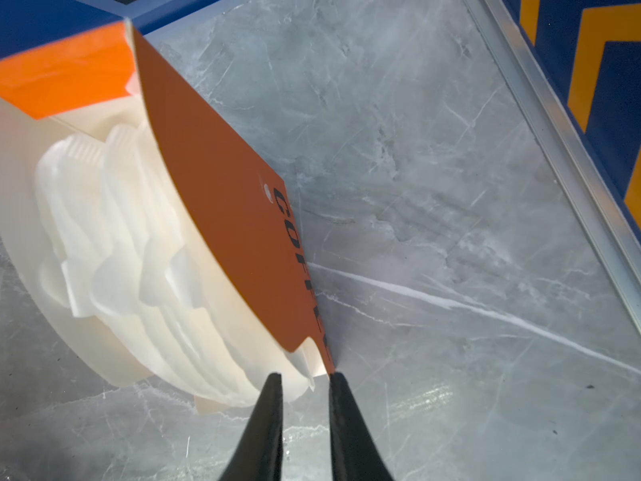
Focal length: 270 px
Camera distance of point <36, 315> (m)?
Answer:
0.202 metres
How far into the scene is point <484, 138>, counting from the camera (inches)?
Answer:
7.3 inches
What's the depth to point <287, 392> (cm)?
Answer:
11.8 centimetres
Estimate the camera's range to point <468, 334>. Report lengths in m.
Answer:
0.170 metres
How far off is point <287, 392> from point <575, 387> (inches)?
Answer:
6.5 inches
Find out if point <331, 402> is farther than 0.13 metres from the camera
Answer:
No
